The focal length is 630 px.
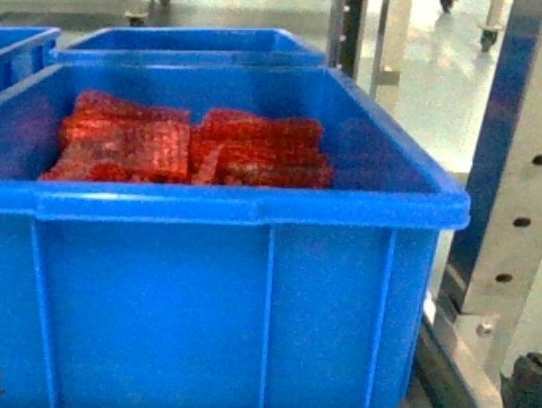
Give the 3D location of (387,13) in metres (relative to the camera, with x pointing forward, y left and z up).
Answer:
(1.029, -0.178, 0.295)

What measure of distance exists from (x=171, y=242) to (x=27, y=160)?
1.057 ft

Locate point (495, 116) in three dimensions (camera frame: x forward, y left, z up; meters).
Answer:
(0.476, -0.157, 0.062)

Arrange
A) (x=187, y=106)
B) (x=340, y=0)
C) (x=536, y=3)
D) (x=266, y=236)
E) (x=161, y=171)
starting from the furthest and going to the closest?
(x=340, y=0) > (x=187, y=106) > (x=161, y=171) > (x=536, y=3) > (x=266, y=236)

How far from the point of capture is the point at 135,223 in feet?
1.153

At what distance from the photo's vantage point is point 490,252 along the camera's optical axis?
0.503m

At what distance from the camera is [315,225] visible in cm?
35.9

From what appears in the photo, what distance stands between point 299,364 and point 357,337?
0.040 m

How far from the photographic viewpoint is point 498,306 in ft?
1.736

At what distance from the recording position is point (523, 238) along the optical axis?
19.67 inches

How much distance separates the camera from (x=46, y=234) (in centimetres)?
35.2

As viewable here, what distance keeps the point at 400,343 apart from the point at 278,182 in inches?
12.72

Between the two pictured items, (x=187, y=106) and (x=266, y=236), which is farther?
(x=187, y=106)

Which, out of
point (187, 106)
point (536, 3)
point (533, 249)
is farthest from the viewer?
point (187, 106)

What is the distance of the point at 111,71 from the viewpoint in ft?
2.540

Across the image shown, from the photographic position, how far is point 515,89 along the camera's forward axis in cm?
45.1

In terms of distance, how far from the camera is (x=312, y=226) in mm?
359

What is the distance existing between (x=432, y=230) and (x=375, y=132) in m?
0.170

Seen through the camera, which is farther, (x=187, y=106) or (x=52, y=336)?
(x=187, y=106)

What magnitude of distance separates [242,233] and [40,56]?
831mm

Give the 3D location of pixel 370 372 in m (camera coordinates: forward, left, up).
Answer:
(0.399, -0.060, -0.104)

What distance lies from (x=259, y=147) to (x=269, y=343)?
357 mm

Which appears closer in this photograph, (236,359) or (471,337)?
(236,359)
